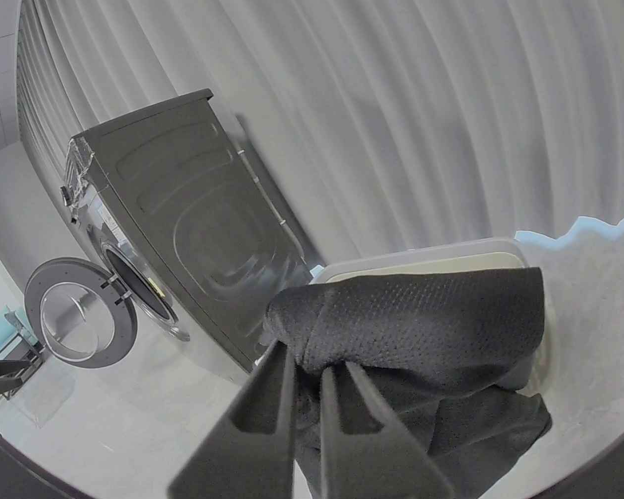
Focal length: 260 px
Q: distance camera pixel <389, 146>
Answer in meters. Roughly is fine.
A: 0.68 m
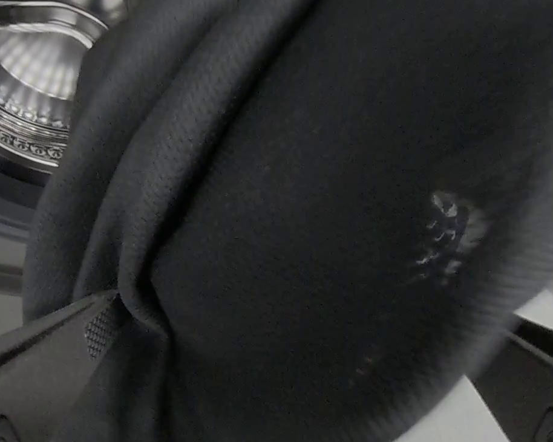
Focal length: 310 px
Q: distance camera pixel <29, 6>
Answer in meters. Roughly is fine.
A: 0.27 m
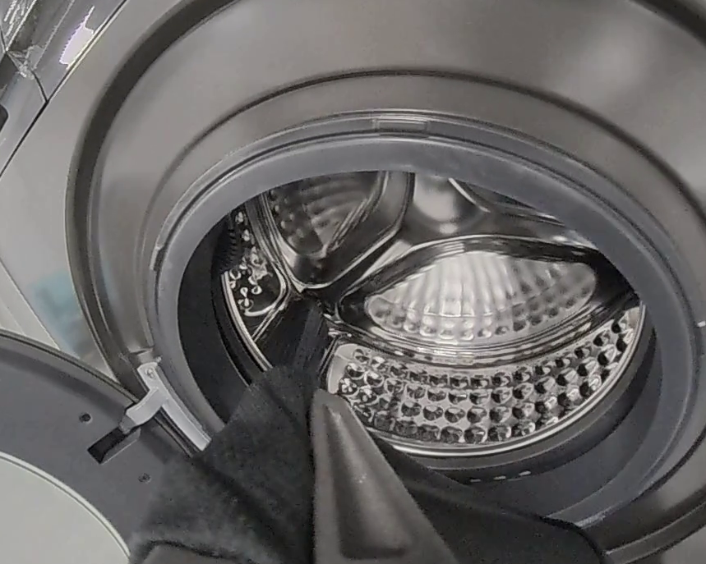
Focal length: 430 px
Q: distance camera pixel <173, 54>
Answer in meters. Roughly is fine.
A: 0.16 m
